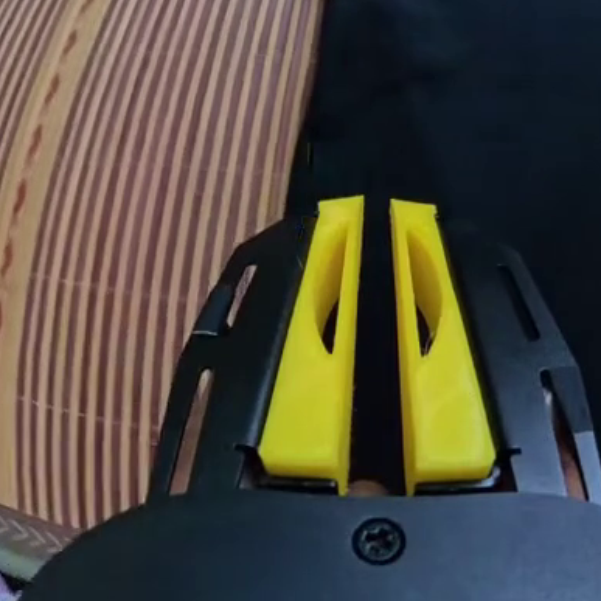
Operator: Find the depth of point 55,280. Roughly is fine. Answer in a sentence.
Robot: Point 55,280 has a depth from the camera of 24cm.
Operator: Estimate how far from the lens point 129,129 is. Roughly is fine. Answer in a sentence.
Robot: In this image, the depth of point 129,129 is roughly 24cm.
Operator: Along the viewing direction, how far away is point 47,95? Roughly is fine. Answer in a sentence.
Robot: Point 47,95 appears at a camera distance of 25cm.
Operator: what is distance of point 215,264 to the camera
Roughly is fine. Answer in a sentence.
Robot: In this image, the depth of point 215,264 is roughly 24cm.
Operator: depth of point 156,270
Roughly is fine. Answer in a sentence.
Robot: Along the camera's viewing axis, point 156,270 is 24cm out.
